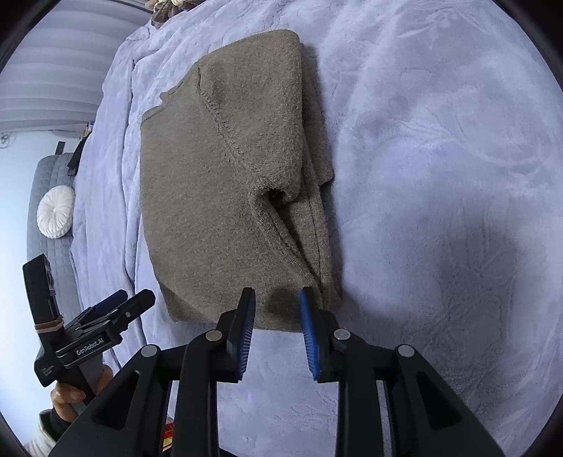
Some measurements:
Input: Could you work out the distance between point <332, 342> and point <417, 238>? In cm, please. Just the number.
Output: 7.3
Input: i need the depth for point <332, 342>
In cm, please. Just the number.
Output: 7.6
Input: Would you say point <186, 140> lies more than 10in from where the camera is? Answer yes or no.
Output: No.
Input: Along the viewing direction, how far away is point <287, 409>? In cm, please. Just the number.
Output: 15.1
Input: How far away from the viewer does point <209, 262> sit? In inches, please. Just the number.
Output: 6.5
